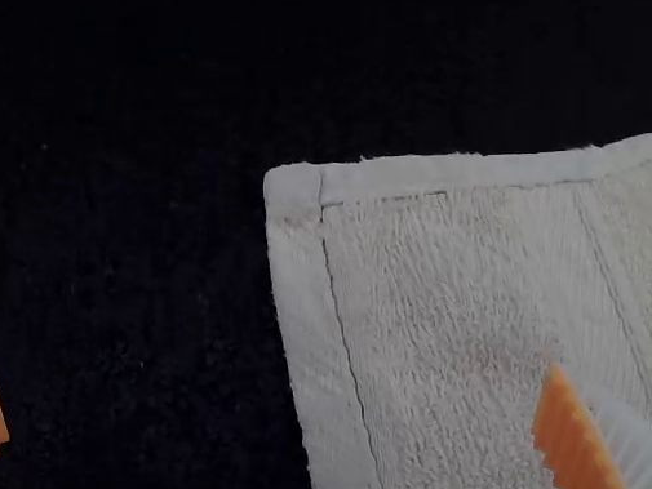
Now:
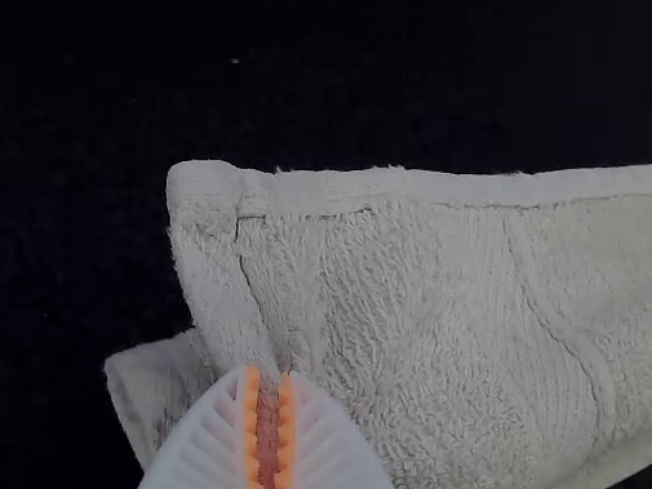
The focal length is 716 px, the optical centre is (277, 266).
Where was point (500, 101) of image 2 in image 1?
out of view
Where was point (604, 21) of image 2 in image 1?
out of view
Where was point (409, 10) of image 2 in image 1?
out of view
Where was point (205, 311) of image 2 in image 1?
moved
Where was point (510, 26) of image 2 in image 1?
out of view
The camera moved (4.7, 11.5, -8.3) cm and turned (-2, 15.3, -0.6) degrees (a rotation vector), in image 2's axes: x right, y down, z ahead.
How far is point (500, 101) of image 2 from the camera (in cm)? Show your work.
Same point in image 1: out of view, so can't triangulate
Depth by eye ≈ 27.5 cm
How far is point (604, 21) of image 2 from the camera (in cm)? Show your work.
Same point in image 1: out of view, so can't triangulate
Depth by eye ≈ 33.8 cm
